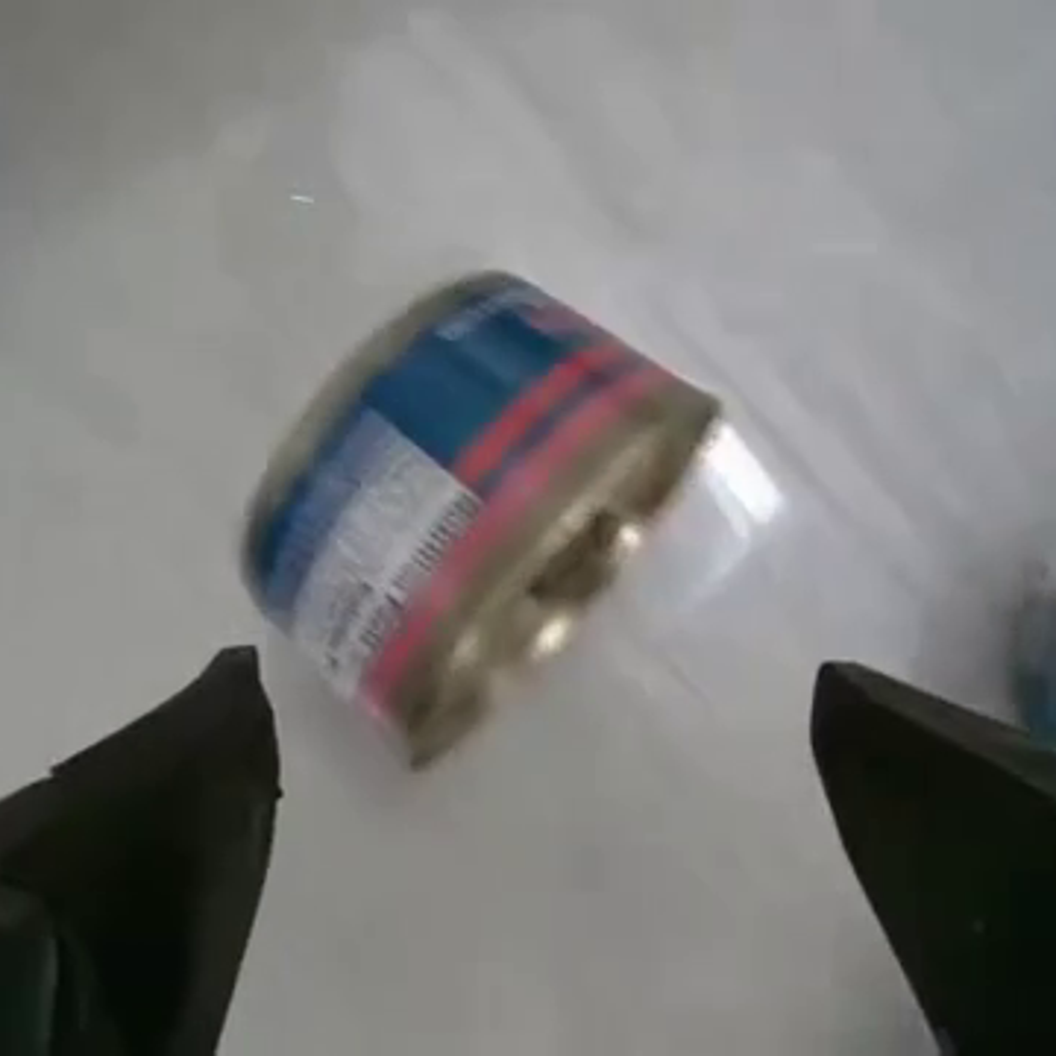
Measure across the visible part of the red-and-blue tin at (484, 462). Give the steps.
Physical size ≈ 6.3 cm
Edges: (323, 676), (592, 320)
Size in pixels = √((592 - 323)² + (676 - 320)²) = 446 px
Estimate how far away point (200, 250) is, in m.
0.240
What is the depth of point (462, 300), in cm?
13.5
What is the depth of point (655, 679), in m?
0.208
